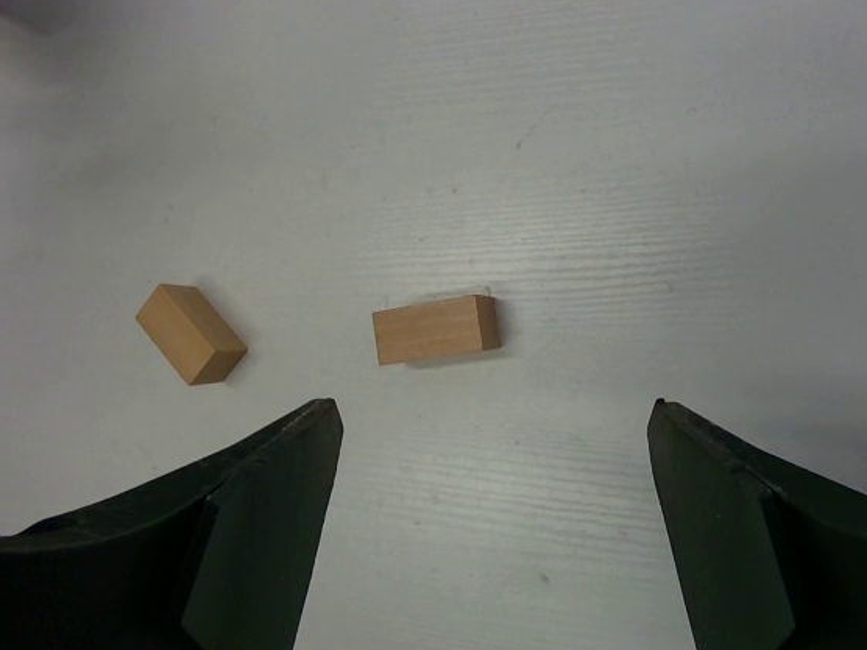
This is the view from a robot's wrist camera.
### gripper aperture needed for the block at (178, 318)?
Around 33 mm, I'd say.

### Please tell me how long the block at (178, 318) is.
around 56 mm

